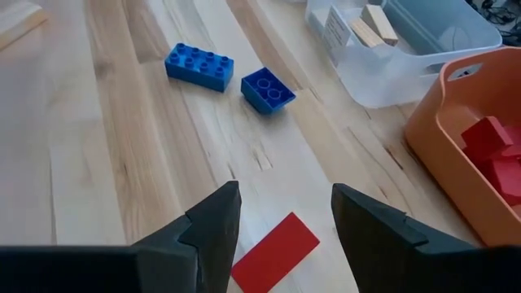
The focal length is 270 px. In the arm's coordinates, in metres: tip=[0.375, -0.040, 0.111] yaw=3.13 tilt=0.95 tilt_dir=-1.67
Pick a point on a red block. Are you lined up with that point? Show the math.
Red block: at (278, 253)
Going straight down, the gripper lands at: (262, 251)
Gap right in the image ≈ 0.012 m
Gap up in the image ≈ -0.001 m
Image right, in the arm's axes = (cos(yaw), sin(yaw)) = (cos(3.13), sin(3.13)) = (-1.000, 0.012)
Image up, in the arm's axes = (-sin(yaw), cos(yaw)) = (-0.012, -1.000)
Move = gap right · image right + gap up · image up = 0.012 · (-1.000, 0.012) + (-0.001) · (-0.012, -1.000) = (-0.012, 0.001) m
Target = tip + move = (0.375, -0.040) + (-0.012, 0.001) = (0.363, -0.039) m
Distance to move = √((-0.012)² + 0.001²) = 0.012 m
Lined up (within 0.02 m)? 0.012 < 0.02, so yes
